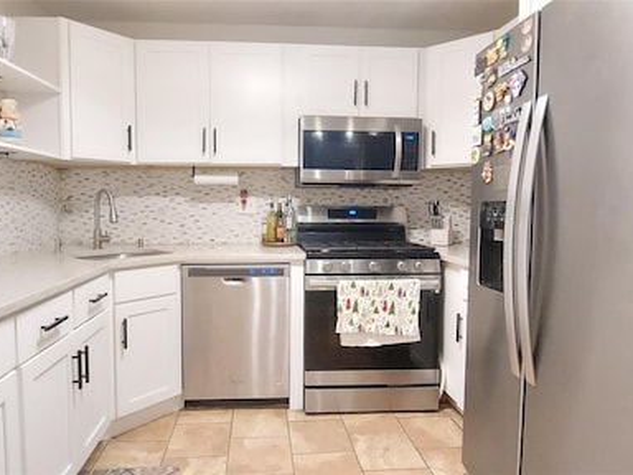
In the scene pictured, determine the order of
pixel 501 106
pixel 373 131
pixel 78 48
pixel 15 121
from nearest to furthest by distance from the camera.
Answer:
1. pixel 501 106
2. pixel 15 121
3. pixel 78 48
4. pixel 373 131

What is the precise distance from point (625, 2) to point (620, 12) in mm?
19

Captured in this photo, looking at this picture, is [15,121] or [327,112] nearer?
[15,121]

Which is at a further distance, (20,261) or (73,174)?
(73,174)

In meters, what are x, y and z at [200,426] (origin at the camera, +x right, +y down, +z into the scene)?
(-0.60, 0.97, 2.22)

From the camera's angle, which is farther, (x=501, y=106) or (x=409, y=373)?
(x=409, y=373)

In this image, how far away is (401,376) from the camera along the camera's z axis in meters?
2.46

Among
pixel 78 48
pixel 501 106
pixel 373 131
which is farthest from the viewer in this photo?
pixel 373 131

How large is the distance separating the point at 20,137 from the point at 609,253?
87.7 inches

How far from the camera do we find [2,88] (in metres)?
2.00

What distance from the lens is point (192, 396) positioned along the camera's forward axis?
2.35 metres

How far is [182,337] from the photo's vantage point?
2.30 metres

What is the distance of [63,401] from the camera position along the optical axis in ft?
4.92

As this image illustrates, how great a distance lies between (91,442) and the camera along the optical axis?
1767mm

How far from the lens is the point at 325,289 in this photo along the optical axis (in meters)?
2.35

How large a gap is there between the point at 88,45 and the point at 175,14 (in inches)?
24.3

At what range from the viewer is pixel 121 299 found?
2013 millimetres

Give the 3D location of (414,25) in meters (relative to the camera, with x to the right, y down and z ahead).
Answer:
(0.62, -1.36, 2.92)

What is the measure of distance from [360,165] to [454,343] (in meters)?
1.10

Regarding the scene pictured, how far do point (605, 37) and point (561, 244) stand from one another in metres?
0.49

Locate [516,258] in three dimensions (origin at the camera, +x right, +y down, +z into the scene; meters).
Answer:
(0.54, 0.06, 1.26)

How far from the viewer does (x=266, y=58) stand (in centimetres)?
256

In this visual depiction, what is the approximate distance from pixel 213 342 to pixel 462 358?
1276 mm
